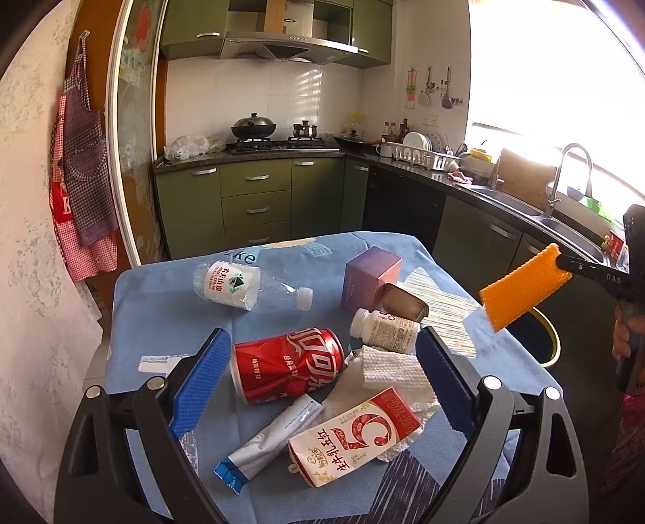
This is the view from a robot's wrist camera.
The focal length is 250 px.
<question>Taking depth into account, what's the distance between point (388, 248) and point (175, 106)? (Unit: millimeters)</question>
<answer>approximately 1860mm</answer>
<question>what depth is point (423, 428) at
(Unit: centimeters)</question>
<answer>approximately 21.0cm</answer>
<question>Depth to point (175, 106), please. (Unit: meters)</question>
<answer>approximately 1.324m</answer>
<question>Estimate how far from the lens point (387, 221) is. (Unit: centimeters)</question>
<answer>approximately 140.2cm</answer>
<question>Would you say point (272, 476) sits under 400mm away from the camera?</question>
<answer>yes</answer>
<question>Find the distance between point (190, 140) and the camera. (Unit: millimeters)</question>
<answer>approximately 1384mm</answer>
